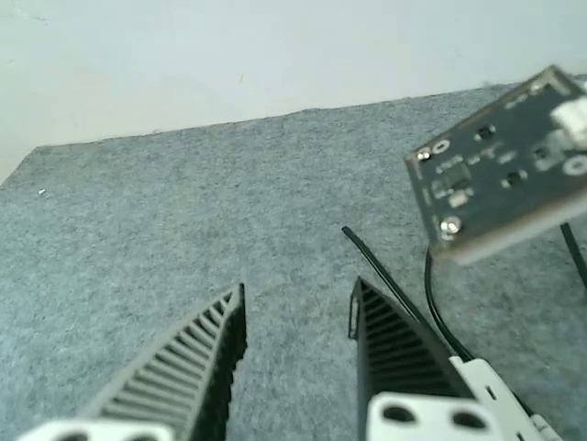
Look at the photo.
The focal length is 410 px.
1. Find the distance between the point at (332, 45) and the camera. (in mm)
Around 417 millimeters.
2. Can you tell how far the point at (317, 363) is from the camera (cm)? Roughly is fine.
Looks like 24 centimeters.
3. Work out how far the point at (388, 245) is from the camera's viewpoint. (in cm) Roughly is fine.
Looks like 29 centimeters.
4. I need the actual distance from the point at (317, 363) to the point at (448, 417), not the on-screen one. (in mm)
The distance is about 177 millimeters.
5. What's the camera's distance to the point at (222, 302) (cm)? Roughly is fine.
I'd say 11 centimeters.
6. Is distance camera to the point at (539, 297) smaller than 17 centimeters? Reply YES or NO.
NO
